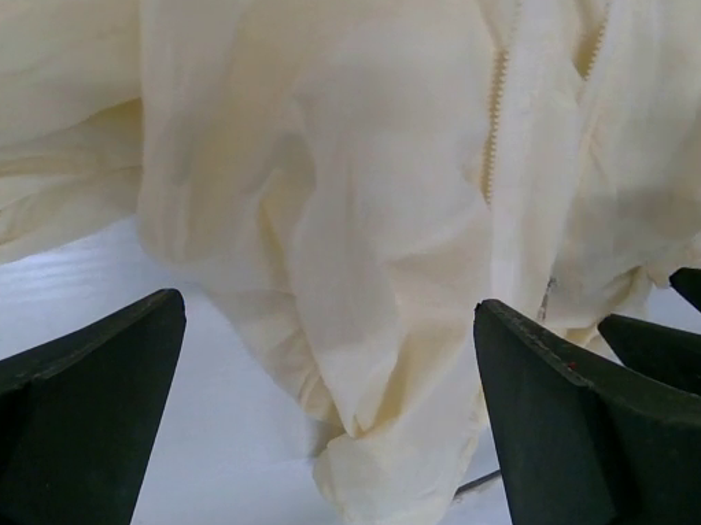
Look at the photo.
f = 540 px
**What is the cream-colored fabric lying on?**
A smooth, whitish surface.

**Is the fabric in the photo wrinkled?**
Yes, the fabric has folds and wrinkles.

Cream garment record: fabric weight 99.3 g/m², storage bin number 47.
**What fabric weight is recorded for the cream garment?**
The recorded fabric weight is 99.3 g/m².

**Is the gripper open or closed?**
The gripper is open, with its dark fingers spread apart.

**From where the camera is, is the surface at (x=283, y=524) the more distant one compared to the spot at pixel (x=4, y=158)?**
Yes.

